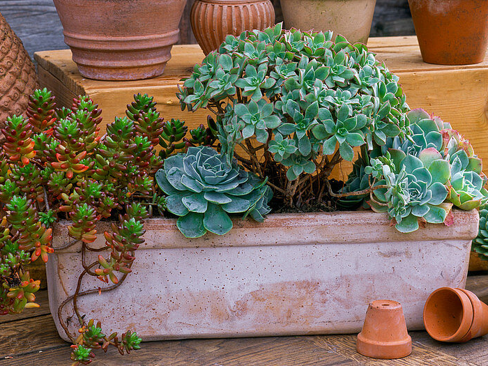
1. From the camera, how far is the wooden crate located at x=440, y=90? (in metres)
approximately 1.552 m
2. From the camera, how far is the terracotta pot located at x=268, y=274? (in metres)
approximately 1.353 m
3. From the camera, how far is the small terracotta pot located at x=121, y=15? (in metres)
approximately 1.448 m
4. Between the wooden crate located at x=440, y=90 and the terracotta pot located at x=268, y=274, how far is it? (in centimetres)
approximately 35.7 cm
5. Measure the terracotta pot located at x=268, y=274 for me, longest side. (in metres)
approximately 0.472 m
